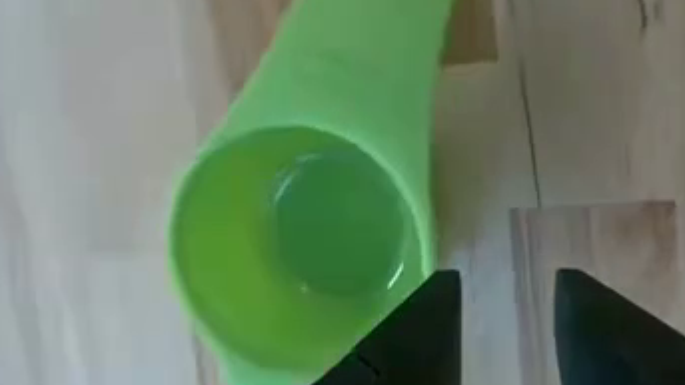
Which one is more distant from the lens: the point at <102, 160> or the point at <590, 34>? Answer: the point at <102, 160>
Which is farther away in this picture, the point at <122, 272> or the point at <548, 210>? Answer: the point at <122, 272>
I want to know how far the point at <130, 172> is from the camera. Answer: approximately 8.1 inches
